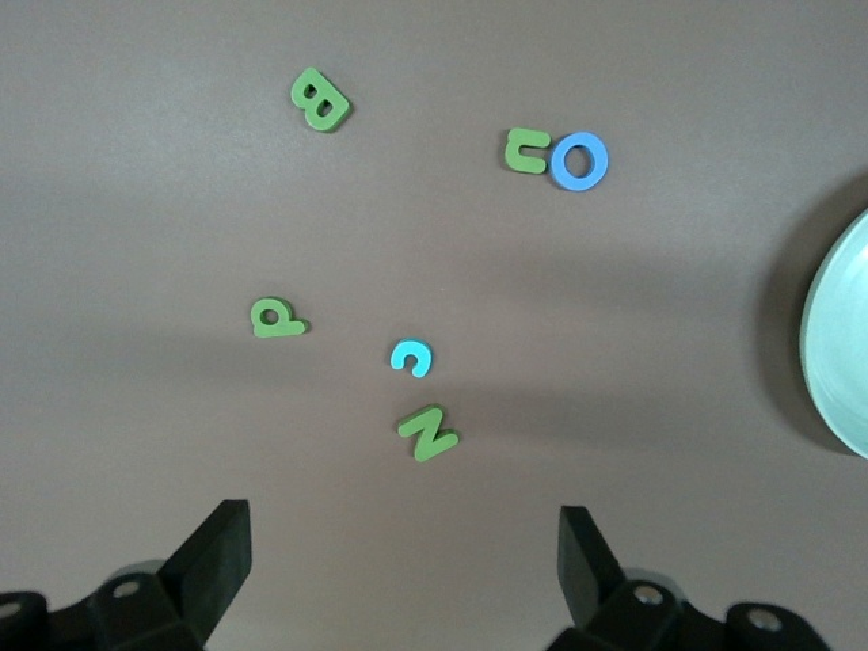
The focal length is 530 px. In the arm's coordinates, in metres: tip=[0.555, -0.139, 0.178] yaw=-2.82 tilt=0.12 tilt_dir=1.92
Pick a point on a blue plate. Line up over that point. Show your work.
Blue plate: at (836, 305)
Going straight down, the gripper lands at: (420, 371)
Gap right in the picture ≈ 0.262 m
Gap up in the picture ≈ 0.038 m
Picture right, in the arm's axes = (cos(yaw), sin(yaw)) = (cos(-2.82), sin(-2.82)) = (-0.949, -0.316)
Picture up, in the arm's axes = (-sin(yaw), cos(yaw)) = (0.316, -0.949)
Move = gap right × picture right + gap up × picture up = 0.262 × (-0.949, -0.316) + 0.038 × (0.316, -0.949) = (-0.237, -0.119) m
Goal = tip + move = (0.555, -0.139) + (-0.237, -0.119) = (0.318, -0.258) m
Length of the move = √((-0.237)² + (-0.119)²) = 0.265 m
Already lined up (within 0.02 m)? 0.265 ≥ 0.02, so no
